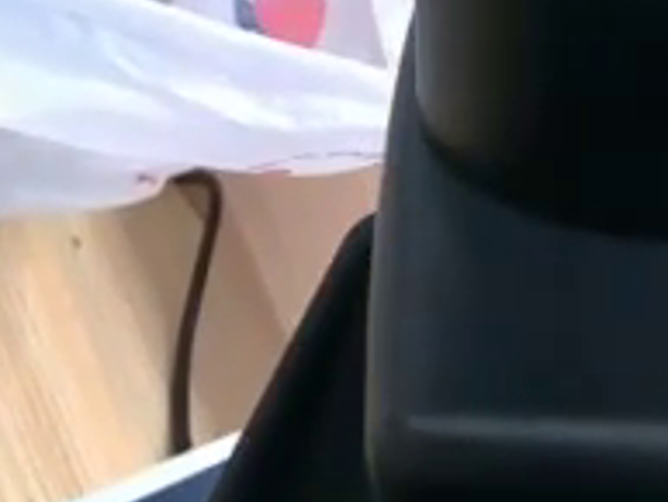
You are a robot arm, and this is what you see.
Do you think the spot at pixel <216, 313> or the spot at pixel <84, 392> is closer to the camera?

the spot at pixel <84, 392>

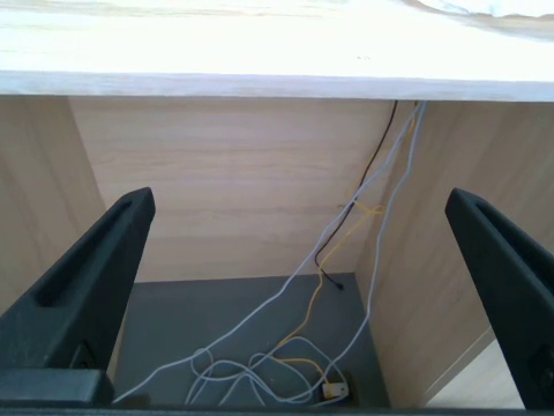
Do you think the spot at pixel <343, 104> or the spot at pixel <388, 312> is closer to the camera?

the spot at pixel <343, 104>

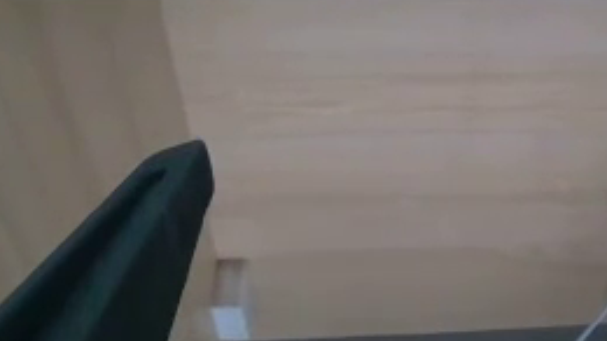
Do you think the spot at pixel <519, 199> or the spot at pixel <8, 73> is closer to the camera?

the spot at pixel <8, 73>

